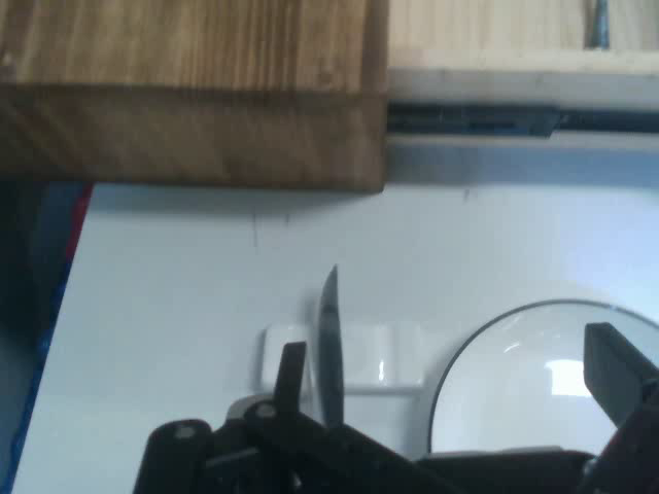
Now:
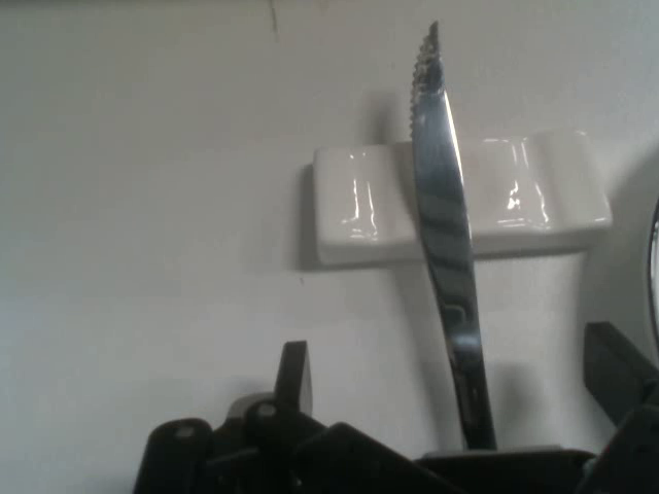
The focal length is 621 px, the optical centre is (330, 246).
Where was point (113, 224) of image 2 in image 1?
[150, 357]
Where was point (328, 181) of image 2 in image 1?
[271, 345]
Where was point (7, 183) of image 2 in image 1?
[93, 327]
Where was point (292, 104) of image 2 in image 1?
[260, 291]
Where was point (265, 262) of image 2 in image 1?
[233, 387]
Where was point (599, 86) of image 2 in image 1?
[438, 295]
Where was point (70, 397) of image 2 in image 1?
[118, 457]
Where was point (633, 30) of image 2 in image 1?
[464, 261]
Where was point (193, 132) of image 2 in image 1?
[201, 304]
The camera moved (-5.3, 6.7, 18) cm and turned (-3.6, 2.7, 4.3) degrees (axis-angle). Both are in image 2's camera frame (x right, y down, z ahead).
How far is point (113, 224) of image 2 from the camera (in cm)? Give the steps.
Match in image 1: (150, 357)
Lens distortion: small
With the camera's turn undone = (150, 357) rotated by (3.6, -2.7, -4.3) degrees = (127, 333)
Disparity in y = 333 - 224 = 109 px
Pixels from centre = 333 - 246 = 87 px
Depth = (focal length * move down - pixels from centre * move ahead) / disparity = (621 * 6.7 - 87 * 18) / 109 = (4160.7 - 1566) / 109 = 2594.7 / 109 = 23.8 cm
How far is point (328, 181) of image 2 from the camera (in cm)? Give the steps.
Match in image 1: (271, 345)
Lens distortion: small
With the camera's turn undone = (271, 345) rotated by (3.6, -2.7, -4.3) degrees = (248, 311)
Disparity in y = 311 - 181 = 130 px
Pixels from centre = 311 - 246 = 65 px
Depth = (focal length * move down - pixels from centre * move ahead) / disparity = (621 * 6.7 - 65 * 18) / 130 = (4160.7 - 1170) / 130 = 2990.7 / 130 = 23.0 cm
